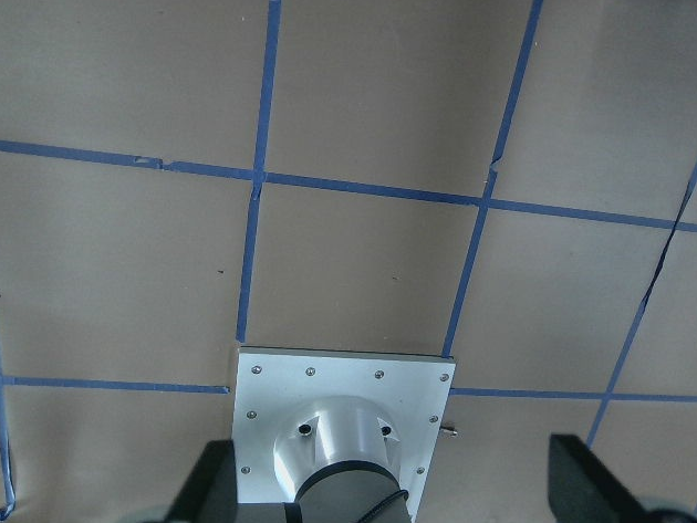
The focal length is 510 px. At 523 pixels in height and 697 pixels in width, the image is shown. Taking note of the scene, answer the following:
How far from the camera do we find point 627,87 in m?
0.517

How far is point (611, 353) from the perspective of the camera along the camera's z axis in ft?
2.106

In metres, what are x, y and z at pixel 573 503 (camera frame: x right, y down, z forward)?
(0.057, 0.061, 0.129)

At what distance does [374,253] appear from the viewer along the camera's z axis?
0.542 m

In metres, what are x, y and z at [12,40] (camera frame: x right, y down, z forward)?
(-0.276, -0.182, 0.421)

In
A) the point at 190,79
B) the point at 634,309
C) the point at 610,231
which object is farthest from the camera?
the point at 634,309

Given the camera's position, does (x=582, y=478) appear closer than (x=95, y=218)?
Yes

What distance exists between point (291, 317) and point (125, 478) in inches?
11.02

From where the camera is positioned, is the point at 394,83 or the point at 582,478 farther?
the point at 394,83

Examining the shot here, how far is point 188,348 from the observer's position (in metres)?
0.549

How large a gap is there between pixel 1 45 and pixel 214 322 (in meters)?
0.307

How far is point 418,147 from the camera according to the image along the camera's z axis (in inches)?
19.96

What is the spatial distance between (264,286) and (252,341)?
0.215ft

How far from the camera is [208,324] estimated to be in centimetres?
54.2

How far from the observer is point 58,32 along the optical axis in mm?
424

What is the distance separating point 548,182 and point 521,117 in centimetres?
7.8

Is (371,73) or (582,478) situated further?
(371,73)

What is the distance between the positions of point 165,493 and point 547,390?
1.596 ft

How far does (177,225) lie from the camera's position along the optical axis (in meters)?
0.498

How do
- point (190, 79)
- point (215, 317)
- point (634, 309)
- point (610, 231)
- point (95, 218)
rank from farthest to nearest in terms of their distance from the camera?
1. point (634, 309)
2. point (610, 231)
3. point (215, 317)
4. point (95, 218)
5. point (190, 79)

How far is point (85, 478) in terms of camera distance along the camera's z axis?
1.931 feet

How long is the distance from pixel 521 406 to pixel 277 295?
348mm

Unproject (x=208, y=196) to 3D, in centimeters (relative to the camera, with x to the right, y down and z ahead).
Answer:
(-13.4, -6.3, 49.3)
